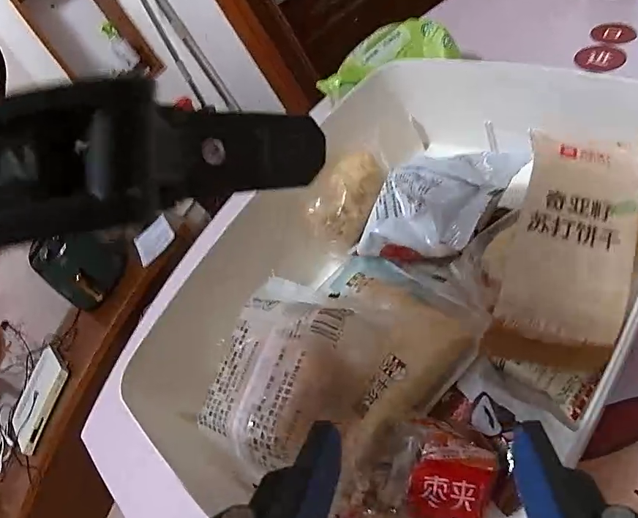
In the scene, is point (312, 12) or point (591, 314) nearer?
point (591, 314)

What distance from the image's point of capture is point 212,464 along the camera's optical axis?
0.769 ft

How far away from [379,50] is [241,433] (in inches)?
15.05

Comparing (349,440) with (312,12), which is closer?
(349,440)

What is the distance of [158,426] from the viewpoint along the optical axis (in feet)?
0.787

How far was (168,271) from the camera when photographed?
1.346 meters

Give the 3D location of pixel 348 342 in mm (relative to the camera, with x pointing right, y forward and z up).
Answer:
(15, 225, -42)

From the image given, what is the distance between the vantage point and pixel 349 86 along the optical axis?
419mm

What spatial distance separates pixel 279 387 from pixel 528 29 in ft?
1.626

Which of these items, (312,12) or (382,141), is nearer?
(382,141)

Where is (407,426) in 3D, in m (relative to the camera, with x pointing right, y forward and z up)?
(0.044, 0.217, -0.087)

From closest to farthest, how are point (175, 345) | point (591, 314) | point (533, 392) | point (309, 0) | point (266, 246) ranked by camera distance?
point (591, 314) → point (533, 392) → point (175, 345) → point (266, 246) → point (309, 0)

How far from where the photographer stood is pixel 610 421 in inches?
7.10

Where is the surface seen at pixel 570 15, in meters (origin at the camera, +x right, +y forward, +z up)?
(0.290, 0.440, 0.323)

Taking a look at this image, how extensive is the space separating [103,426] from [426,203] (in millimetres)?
369

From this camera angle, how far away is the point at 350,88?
16.51 inches

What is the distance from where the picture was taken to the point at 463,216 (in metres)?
0.233

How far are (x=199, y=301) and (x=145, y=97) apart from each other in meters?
0.250

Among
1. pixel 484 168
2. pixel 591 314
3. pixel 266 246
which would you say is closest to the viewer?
pixel 591 314

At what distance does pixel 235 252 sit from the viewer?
29.8 cm

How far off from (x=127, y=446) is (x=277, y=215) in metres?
0.247

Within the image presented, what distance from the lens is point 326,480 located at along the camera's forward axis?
94 millimetres

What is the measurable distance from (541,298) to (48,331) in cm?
174.3
